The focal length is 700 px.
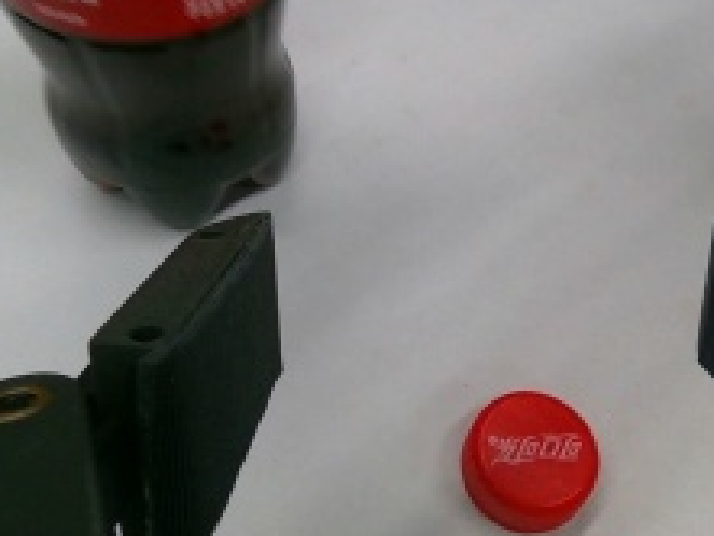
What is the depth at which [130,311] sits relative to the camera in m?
0.083

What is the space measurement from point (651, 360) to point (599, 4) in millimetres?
158

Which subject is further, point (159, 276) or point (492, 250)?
point (492, 250)

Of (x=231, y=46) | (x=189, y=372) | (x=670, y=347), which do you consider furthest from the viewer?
(x=670, y=347)

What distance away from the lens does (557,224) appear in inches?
8.10

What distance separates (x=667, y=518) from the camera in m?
0.158

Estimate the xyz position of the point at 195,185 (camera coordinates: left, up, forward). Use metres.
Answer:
(0.040, 0.021, 0.184)

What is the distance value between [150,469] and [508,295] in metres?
0.132

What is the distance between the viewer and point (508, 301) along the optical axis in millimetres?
191

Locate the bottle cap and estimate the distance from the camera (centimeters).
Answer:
(531, 460), 15.6 centimeters

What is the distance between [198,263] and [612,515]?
11.8 centimetres

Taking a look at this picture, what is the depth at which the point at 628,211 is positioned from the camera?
20.9 centimetres

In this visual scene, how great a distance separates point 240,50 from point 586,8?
0.166 metres

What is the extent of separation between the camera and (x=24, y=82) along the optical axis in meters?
0.231

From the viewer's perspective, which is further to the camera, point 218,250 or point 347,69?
point 347,69

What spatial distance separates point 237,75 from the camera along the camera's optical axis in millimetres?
166

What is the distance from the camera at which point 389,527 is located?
0.157 meters

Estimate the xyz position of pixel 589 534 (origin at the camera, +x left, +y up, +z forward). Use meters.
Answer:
(-0.054, -0.061, 0.157)
